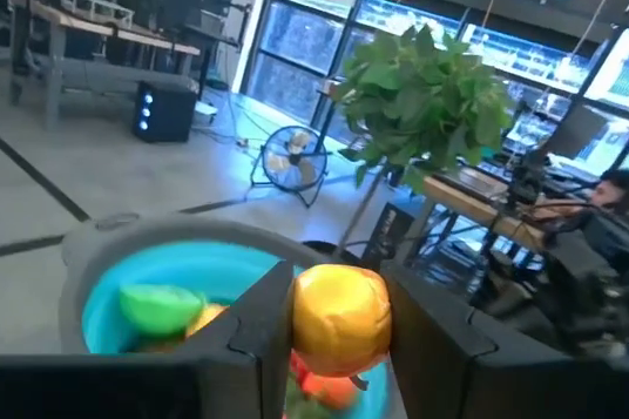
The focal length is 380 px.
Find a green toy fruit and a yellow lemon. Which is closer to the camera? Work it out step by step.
Green toy fruit: at (160, 308), depth ≈ 22.9 cm
Yellow lemon: at (343, 308), depth ≈ 8.8 cm
Depths: 8.8 < 22.9
Closer: yellow lemon
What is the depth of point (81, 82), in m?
2.973
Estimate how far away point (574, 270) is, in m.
0.339
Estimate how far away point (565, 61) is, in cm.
350.3
